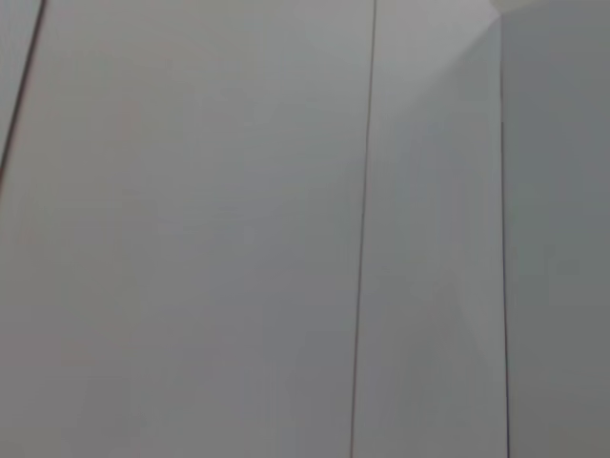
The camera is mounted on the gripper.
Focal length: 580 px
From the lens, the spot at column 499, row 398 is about 35.1 inches away.
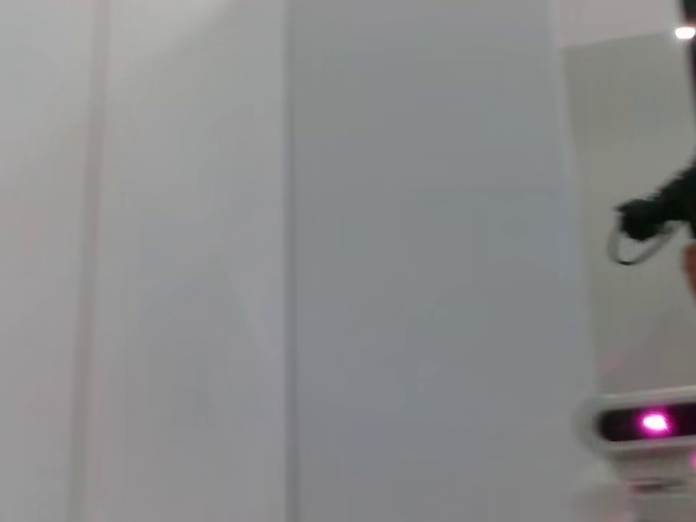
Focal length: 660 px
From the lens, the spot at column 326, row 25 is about 40.5 inches away.
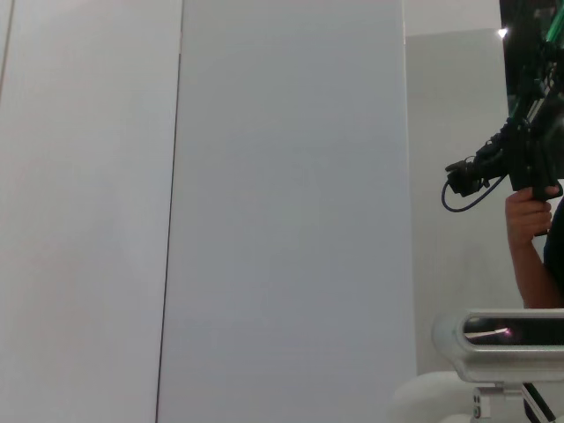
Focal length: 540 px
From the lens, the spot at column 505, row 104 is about 66.4 inches away.
